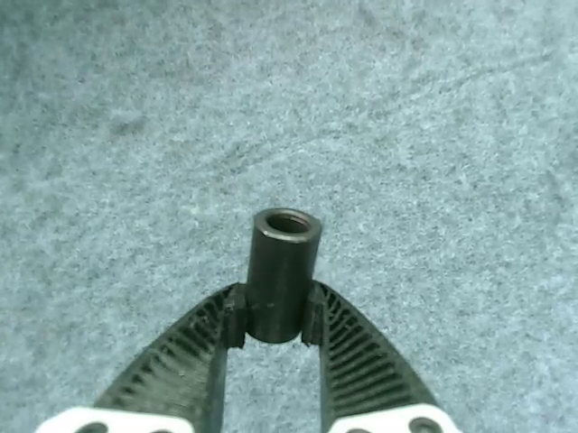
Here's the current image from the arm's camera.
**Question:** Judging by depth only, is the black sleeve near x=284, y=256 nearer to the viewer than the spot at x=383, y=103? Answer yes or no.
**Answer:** yes

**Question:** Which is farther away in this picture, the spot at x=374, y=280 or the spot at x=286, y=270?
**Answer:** spot at x=374, y=280

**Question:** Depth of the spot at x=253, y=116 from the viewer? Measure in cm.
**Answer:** 19.1

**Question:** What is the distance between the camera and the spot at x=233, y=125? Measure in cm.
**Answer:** 19.0

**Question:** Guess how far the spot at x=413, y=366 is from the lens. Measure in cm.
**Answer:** 17.0

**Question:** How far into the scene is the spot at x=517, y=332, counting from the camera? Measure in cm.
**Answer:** 17.2

